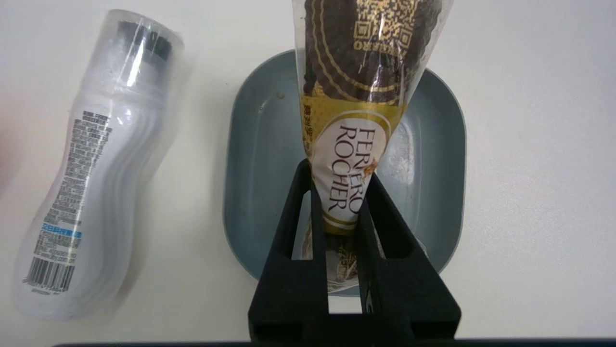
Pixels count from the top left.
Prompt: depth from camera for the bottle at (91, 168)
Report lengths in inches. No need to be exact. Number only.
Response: 6

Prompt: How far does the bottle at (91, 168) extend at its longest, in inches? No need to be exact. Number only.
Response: 6

